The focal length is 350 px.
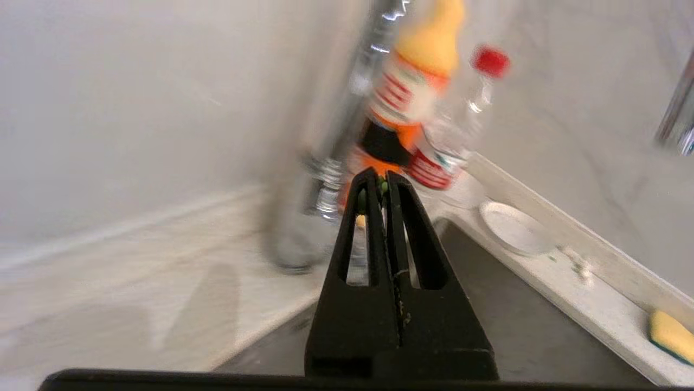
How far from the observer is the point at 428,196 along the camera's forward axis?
0.421m

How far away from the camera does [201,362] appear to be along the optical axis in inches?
9.41

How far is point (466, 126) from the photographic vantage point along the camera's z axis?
1.231ft
